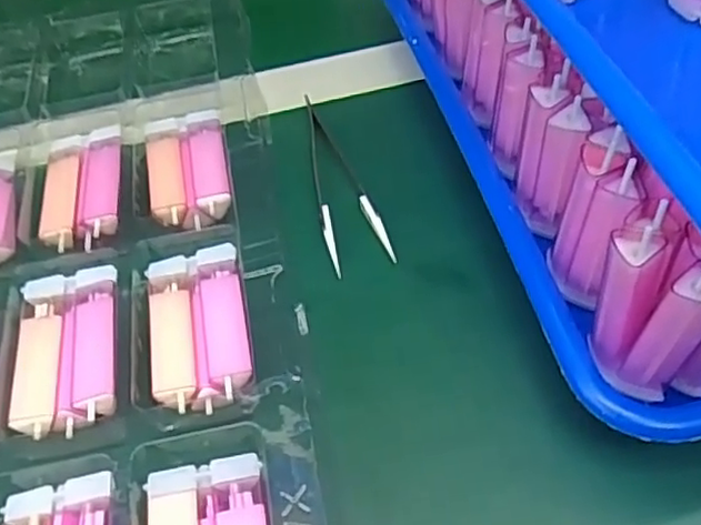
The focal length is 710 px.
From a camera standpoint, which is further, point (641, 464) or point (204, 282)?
point (204, 282)

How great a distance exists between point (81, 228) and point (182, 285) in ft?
0.220

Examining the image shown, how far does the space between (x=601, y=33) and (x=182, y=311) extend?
21.9 centimetres

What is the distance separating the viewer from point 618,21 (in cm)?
30.8

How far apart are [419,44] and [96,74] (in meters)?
0.218

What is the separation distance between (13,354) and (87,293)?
0.038 m

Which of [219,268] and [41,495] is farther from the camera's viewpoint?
[219,268]

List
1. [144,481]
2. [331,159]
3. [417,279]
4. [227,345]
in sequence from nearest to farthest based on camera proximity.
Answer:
1. [144,481]
2. [227,345]
3. [417,279]
4. [331,159]

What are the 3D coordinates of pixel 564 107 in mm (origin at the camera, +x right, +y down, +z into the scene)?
(82, -60, 271)

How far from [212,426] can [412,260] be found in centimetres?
11.6

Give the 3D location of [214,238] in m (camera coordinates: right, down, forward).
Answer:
(-0.061, -0.011, 0.319)

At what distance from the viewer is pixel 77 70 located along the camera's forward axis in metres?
0.448

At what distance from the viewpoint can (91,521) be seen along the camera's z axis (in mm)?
240

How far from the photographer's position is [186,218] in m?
0.335

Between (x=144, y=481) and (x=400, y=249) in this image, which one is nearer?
(x=144, y=481)

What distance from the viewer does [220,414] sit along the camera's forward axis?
27.3 cm

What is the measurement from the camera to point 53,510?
0.245m

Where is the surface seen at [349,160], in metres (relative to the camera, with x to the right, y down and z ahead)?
(-0.001, -0.052, 0.359)

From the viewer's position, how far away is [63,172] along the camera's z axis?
1.172ft

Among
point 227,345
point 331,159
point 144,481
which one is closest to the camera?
point 144,481

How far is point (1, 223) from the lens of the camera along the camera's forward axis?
0.348 meters

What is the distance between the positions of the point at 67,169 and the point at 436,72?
194mm

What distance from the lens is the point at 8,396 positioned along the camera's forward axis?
27.6 cm
